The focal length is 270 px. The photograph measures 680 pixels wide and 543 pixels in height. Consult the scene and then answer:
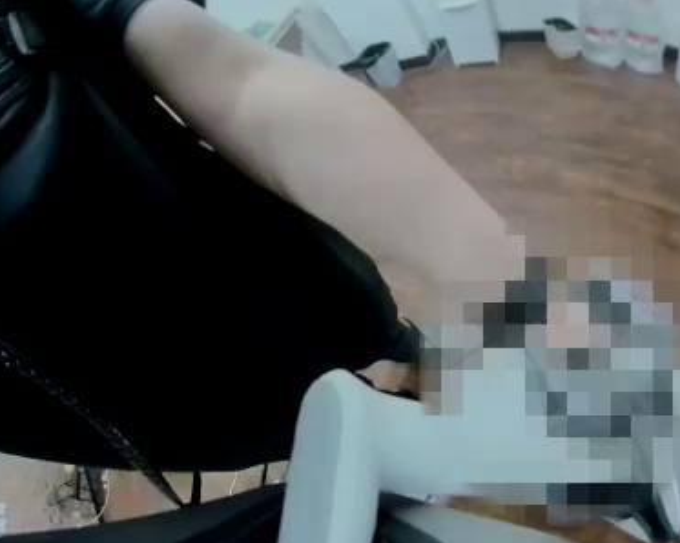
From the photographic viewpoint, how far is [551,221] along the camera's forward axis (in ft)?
3.52

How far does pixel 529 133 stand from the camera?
1.28 metres

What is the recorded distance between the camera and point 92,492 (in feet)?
3.56

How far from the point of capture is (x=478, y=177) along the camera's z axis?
1337mm

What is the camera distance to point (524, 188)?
1195 millimetres

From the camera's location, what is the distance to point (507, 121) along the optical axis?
138.0 cm

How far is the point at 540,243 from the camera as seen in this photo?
1062 millimetres
